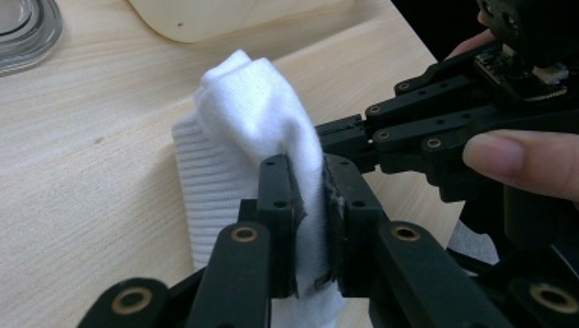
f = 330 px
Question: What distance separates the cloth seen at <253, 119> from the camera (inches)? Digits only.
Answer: 3.7

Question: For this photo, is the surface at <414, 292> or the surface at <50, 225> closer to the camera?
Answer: surface at <414, 292>

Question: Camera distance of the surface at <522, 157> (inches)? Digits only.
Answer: 4.4

